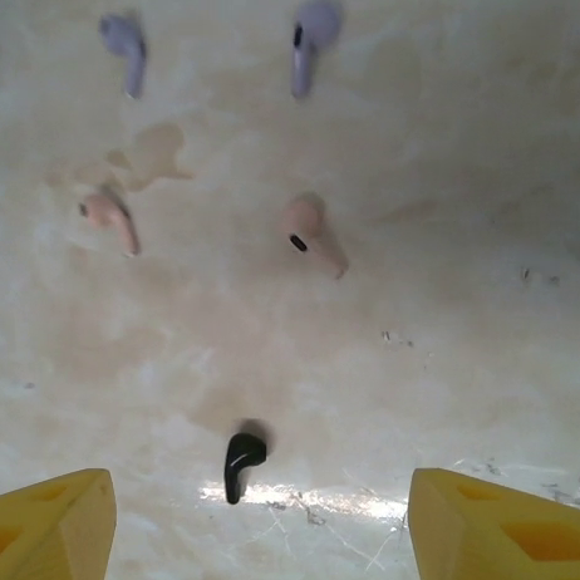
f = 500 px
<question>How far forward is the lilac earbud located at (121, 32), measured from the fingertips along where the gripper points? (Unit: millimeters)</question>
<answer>167</answer>
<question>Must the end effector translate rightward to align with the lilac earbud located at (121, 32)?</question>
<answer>no</answer>
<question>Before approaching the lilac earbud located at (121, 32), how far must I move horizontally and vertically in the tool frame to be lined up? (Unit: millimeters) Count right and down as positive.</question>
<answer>(-58, -87)</answer>
